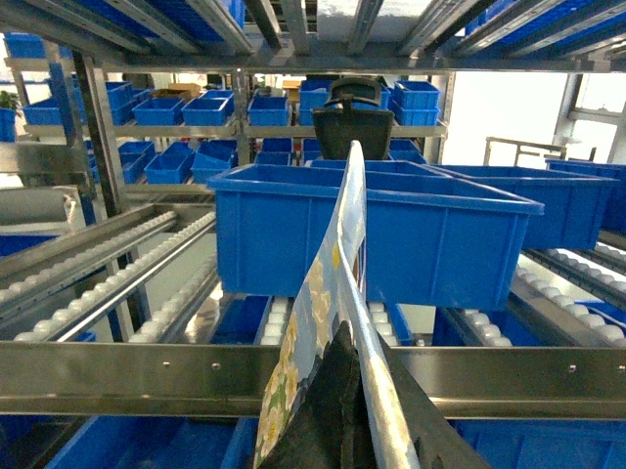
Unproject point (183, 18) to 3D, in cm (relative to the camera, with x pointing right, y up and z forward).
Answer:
(-31.2, 50.9, 88.8)

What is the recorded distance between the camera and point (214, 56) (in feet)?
3.697

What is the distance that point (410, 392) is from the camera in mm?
71

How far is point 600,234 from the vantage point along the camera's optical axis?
1.062 metres

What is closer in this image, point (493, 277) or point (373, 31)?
point (493, 277)

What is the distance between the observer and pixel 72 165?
1116 millimetres

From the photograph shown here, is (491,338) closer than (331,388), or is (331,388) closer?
(331,388)

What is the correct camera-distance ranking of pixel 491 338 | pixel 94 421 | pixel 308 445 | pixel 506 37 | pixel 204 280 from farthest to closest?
1. pixel 506 37
2. pixel 94 421
3. pixel 204 280
4. pixel 491 338
5. pixel 308 445

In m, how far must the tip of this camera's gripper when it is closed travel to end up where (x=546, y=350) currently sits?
0.481

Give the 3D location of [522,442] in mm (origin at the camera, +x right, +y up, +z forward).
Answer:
(390, -390, 754)

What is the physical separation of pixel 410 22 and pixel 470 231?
60.3 cm

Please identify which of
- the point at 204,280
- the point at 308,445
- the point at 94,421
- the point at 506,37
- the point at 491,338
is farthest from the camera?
the point at 506,37

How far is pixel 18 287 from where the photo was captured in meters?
0.684

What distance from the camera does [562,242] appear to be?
2.865ft

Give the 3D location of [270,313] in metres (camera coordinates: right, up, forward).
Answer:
(-0.078, -0.112, 0.610)

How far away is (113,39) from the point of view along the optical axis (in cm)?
99.1

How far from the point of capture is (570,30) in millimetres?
901

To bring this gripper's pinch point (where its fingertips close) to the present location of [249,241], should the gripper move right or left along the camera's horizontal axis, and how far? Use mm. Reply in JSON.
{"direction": "left", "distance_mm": 116}

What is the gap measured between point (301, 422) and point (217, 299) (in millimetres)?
719

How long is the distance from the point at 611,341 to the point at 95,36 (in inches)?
48.82

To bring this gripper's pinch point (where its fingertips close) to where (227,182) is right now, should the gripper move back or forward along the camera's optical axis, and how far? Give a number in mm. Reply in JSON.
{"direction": "forward", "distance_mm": 458}

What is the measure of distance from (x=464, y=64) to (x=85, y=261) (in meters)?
1.144

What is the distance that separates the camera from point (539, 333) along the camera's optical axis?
0.576m

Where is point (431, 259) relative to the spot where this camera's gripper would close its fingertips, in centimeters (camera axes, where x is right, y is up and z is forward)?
(15.7, -0.4, 48.7)

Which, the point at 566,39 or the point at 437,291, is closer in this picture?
the point at 437,291

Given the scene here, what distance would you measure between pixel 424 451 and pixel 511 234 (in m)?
0.576
